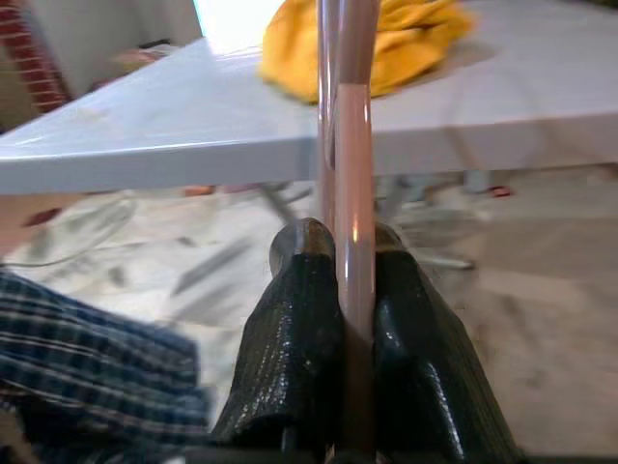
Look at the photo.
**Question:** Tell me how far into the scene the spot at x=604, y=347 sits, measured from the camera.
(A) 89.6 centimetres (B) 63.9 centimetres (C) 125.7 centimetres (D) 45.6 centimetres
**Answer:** A

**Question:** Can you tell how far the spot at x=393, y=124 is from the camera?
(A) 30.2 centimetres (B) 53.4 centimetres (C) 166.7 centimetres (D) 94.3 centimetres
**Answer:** A

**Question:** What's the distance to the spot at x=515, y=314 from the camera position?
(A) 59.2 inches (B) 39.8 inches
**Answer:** B

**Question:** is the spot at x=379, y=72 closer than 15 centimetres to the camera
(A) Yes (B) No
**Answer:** B

